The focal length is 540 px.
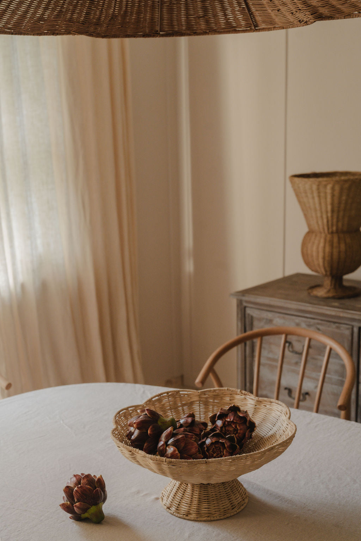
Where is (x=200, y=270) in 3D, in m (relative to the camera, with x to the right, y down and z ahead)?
(0.12, 0.00, 3.10)

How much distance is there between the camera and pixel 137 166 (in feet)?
9.53

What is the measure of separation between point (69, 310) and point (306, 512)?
1742 mm

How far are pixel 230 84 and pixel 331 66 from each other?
1.80 ft

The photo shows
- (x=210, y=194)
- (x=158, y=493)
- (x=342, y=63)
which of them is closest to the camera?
(x=158, y=493)

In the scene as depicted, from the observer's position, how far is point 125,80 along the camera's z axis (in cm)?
266

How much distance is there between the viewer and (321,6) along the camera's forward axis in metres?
0.82

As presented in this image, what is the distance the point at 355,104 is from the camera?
7.85 feet

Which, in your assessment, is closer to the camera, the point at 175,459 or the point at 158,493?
the point at 175,459

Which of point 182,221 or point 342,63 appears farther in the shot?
point 182,221

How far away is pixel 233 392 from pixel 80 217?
5.21 ft

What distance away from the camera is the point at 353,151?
2.43 metres

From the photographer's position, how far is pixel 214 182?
2.94 metres

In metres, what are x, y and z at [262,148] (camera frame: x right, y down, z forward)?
(0.41, -0.61, 2.72)

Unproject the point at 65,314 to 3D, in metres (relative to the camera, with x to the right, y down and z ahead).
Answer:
(-0.53, 0.21, 2.52)

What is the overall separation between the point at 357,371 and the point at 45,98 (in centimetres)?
171

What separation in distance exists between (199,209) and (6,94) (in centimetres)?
121

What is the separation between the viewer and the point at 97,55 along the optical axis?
2.52 m

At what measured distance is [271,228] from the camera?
109 inches

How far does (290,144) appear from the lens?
2.62 meters

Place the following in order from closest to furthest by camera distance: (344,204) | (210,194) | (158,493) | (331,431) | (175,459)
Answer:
1. (175,459)
2. (158,493)
3. (331,431)
4. (344,204)
5. (210,194)

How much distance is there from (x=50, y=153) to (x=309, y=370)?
57.1 inches

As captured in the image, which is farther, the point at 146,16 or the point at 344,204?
the point at 344,204
